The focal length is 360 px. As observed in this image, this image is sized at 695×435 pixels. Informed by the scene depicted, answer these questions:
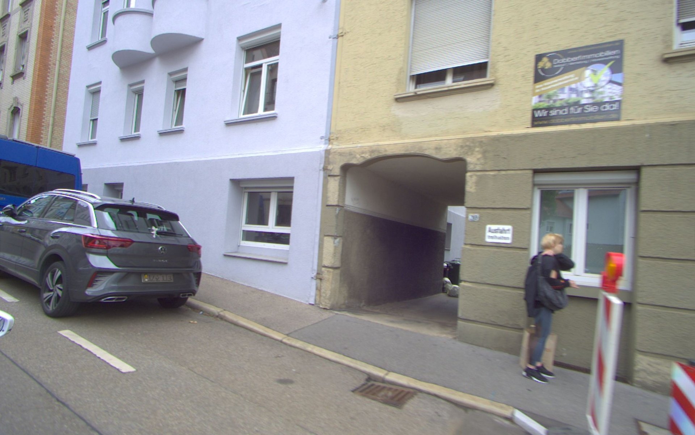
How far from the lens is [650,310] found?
413cm

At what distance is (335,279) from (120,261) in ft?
10.8

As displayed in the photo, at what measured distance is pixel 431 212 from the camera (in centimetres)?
1099

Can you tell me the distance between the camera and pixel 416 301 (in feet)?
31.3

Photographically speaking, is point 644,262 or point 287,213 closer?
point 644,262

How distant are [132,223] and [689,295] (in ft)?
23.0

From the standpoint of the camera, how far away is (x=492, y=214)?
16.7 feet

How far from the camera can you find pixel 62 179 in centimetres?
784

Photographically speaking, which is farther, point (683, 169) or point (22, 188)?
point (22, 188)

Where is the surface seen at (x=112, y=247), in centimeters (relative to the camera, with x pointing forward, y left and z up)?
(435, 288, -24)

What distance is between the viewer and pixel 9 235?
5.19 metres

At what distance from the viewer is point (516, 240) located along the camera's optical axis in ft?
16.1

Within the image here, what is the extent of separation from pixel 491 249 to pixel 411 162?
218cm

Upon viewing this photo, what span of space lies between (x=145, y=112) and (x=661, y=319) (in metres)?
11.8

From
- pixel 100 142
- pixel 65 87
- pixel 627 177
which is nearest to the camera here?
pixel 627 177

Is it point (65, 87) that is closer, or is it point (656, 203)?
point (656, 203)

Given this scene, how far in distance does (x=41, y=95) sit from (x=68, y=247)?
1461 centimetres

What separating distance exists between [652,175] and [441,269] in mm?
8156

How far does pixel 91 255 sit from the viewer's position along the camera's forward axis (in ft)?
13.9

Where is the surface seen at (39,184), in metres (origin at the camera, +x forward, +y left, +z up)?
(7.40, 6.42, 0.85)

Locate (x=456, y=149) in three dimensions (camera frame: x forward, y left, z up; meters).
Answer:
(5.39, -1.63, 1.13)

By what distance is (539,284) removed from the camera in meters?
4.10

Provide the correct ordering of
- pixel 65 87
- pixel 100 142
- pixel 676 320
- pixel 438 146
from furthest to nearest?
pixel 65 87 > pixel 100 142 > pixel 438 146 > pixel 676 320
